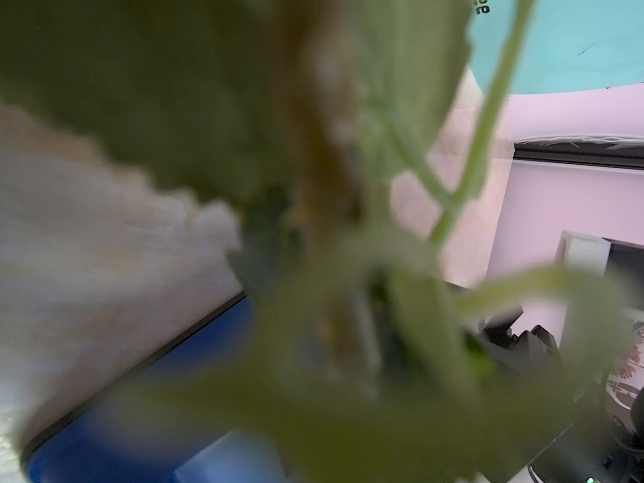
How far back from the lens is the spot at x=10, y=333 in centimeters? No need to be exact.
10 cm

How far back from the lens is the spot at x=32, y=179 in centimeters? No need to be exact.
10 cm

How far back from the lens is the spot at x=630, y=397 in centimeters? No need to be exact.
53 cm

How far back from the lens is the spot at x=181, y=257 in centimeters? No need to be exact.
13 cm

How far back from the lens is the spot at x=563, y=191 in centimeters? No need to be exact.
68 cm

